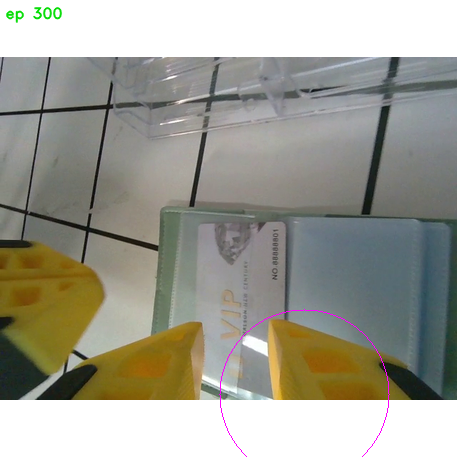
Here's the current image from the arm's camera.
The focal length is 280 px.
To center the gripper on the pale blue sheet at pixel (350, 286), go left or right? right
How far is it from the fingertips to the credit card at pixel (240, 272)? 2.3in
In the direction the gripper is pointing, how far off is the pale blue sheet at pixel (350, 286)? 1.2in
